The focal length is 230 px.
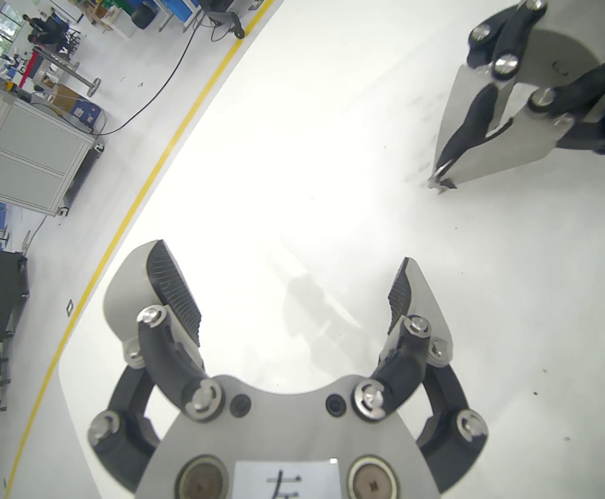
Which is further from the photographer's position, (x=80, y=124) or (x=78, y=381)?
(x=80, y=124)

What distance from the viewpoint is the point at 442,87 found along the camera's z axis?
7.59 inches

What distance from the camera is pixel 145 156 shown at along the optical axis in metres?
1.840

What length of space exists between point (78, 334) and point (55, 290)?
272.3 cm

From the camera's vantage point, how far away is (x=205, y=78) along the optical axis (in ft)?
5.535

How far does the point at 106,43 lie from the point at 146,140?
3.705 m

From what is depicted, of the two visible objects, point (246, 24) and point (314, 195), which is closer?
point (314, 195)

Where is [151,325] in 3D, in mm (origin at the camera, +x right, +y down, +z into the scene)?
(-48, 25, 74)

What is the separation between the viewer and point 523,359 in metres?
0.136

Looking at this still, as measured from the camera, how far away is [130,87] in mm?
2406

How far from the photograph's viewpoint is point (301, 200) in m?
0.234

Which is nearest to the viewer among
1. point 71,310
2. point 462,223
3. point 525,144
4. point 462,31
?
point 525,144

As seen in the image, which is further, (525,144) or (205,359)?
(205,359)

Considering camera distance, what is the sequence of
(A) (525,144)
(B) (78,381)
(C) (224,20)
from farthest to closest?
1. (C) (224,20)
2. (B) (78,381)
3. (A) (525,144)

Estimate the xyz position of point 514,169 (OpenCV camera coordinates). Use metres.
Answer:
(0.165, -0.059, 0.158)

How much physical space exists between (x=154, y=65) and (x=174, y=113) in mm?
1043

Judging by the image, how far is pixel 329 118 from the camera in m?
0.239

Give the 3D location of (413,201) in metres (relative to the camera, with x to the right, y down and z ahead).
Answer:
(0.099, -0.040, 0.186)

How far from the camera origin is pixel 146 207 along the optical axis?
14.09 inches

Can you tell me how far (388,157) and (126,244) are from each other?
403 millimetres

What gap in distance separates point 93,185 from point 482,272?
3081mm

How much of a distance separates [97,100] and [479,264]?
445.6cm

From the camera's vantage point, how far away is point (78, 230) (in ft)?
7.021
